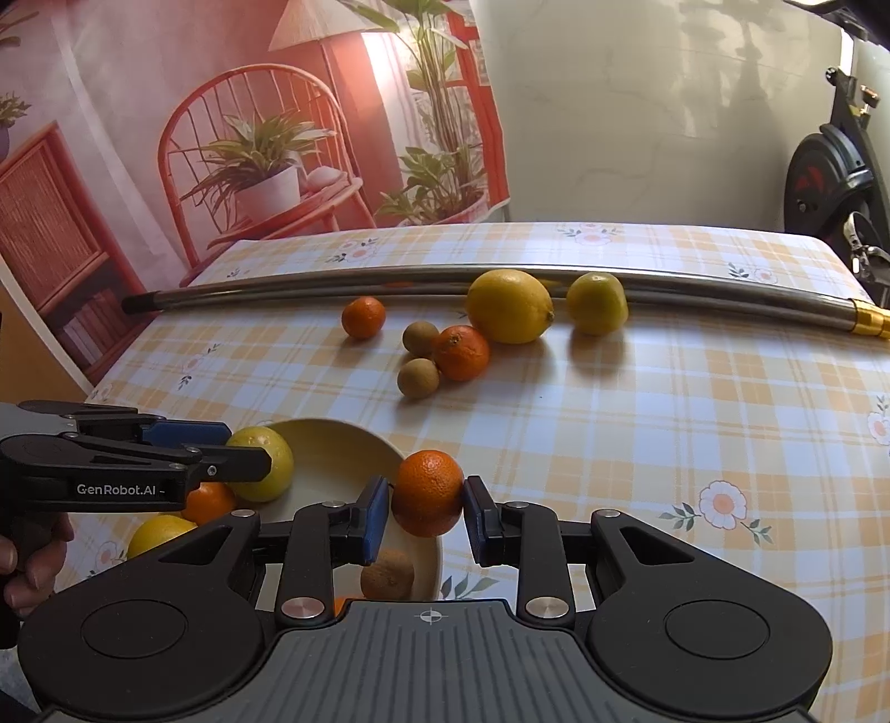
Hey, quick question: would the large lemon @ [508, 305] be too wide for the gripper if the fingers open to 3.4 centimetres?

Yes.

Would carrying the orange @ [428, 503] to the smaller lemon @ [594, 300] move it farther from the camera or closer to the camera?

Farther.

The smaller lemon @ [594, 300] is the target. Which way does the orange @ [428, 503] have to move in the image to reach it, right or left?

Right.

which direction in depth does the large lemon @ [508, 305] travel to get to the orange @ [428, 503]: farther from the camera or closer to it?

Closer.

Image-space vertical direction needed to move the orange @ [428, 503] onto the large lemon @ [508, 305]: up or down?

Up.

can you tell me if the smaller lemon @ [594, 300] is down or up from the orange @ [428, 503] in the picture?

Up.

